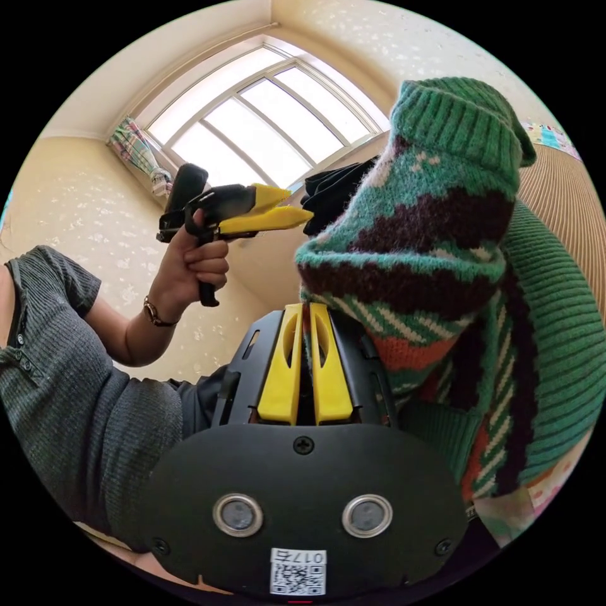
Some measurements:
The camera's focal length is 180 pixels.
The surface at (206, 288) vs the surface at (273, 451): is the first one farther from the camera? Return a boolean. true
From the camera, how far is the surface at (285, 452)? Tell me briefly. Approximately 4.2 centimeters.
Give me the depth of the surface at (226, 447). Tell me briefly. About 4.2 centimeters.
